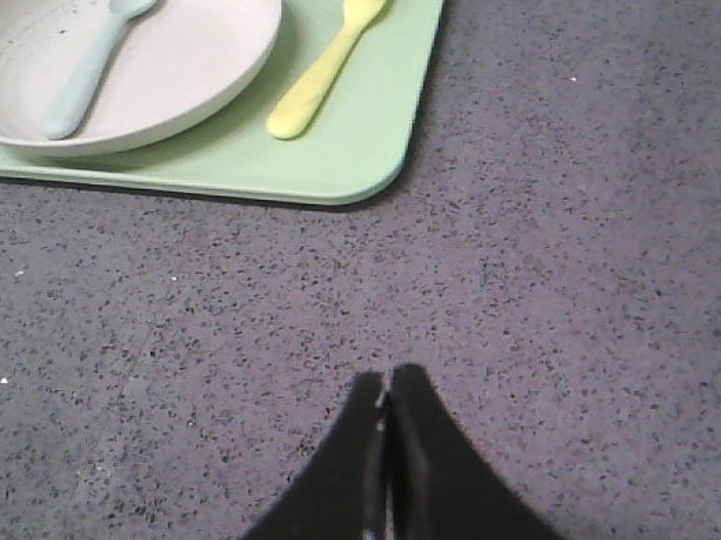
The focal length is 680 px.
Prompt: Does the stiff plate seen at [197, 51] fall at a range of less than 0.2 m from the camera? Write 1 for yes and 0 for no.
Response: 0

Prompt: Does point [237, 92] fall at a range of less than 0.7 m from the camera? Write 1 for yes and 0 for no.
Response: 1

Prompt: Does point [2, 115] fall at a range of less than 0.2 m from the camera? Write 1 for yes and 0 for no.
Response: 0

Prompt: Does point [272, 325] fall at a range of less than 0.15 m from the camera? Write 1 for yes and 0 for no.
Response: 0

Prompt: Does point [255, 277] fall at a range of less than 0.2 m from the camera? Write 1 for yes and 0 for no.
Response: 0

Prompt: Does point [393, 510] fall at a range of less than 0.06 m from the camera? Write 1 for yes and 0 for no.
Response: 0

